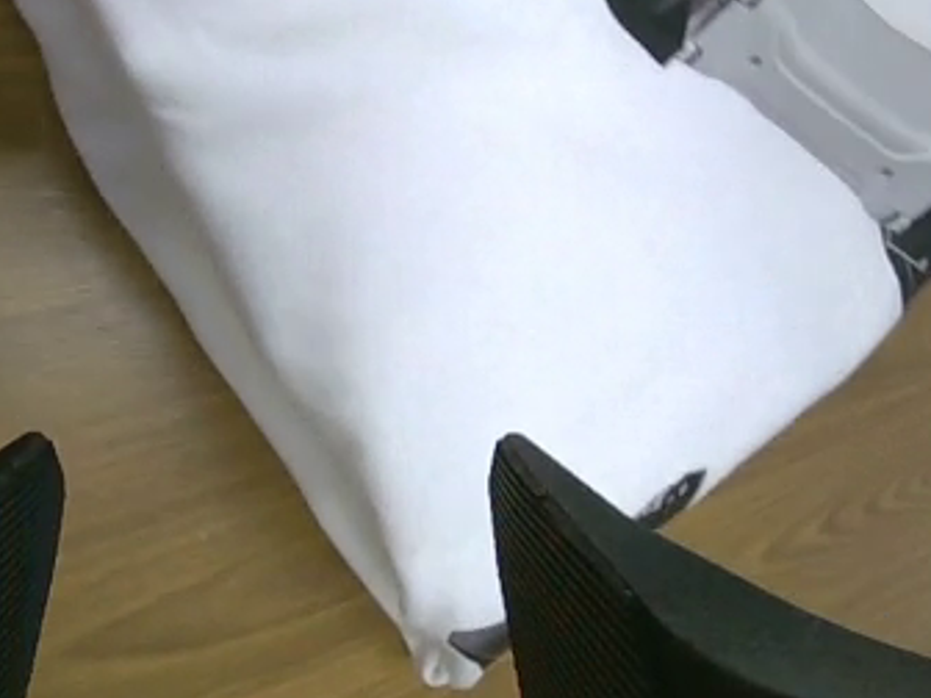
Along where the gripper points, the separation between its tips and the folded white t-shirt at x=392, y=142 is six centimetres.
